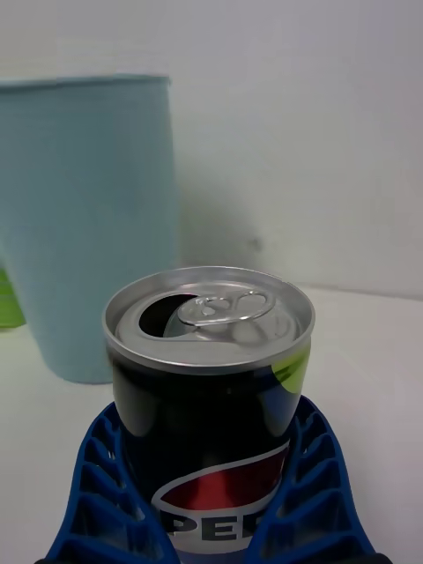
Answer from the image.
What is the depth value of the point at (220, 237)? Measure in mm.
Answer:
around 420 millimetres
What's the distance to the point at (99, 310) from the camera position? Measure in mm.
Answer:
around 261 millimetres
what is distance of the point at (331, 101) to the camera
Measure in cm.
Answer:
around 31.3 centimetres
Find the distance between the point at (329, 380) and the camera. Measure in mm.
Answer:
around 273 millimetres
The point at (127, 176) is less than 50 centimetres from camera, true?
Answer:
yes
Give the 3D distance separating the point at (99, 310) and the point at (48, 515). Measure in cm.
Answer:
around 13.1 centimetres
